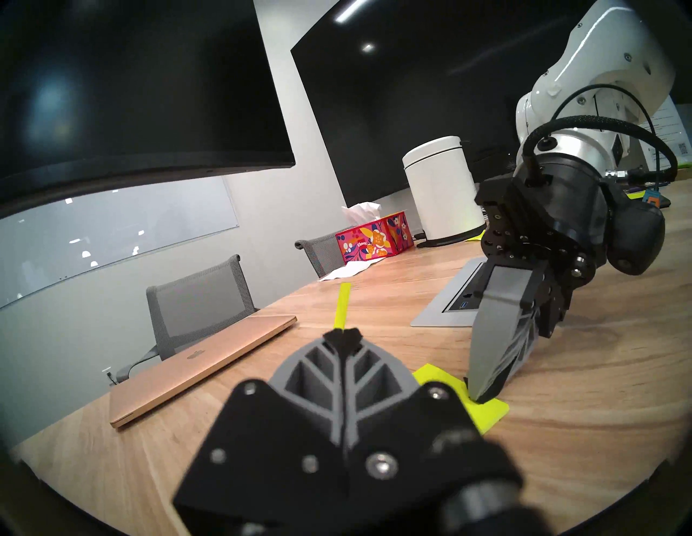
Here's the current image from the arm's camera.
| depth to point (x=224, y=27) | 21 cm. |
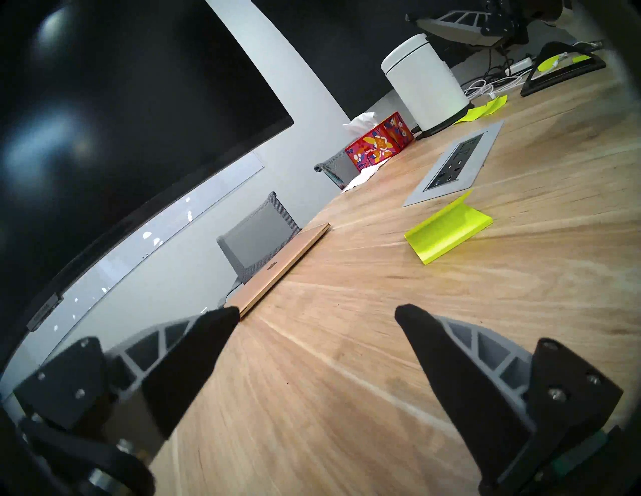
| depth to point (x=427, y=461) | 10 cm. |
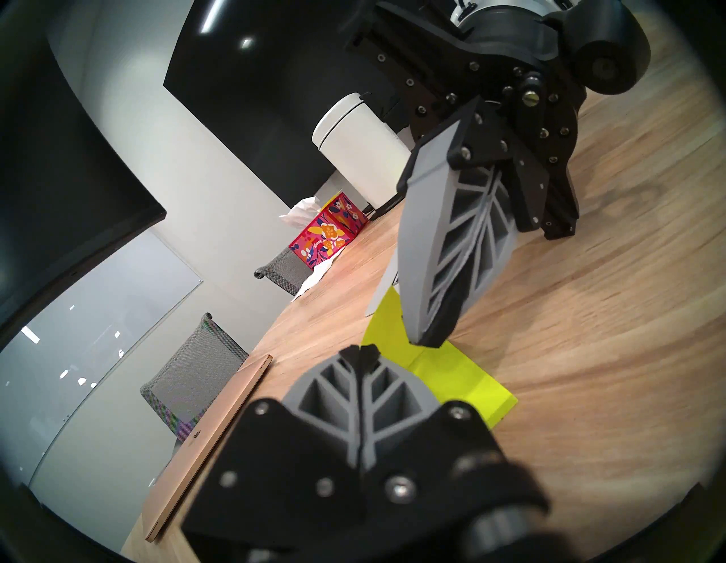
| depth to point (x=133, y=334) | 179 cm. |
